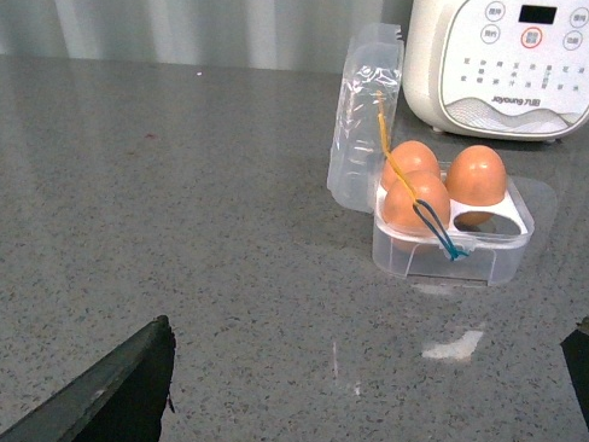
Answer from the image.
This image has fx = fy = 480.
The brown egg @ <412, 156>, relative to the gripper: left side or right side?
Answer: My answer: right.
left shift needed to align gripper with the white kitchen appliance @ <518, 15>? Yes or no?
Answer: no
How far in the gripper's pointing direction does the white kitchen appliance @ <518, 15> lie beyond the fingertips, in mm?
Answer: 393 millimeters more.
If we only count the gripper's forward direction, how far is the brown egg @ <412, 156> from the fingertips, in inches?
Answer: 9.2 inches more.
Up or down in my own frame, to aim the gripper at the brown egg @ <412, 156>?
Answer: Go down.
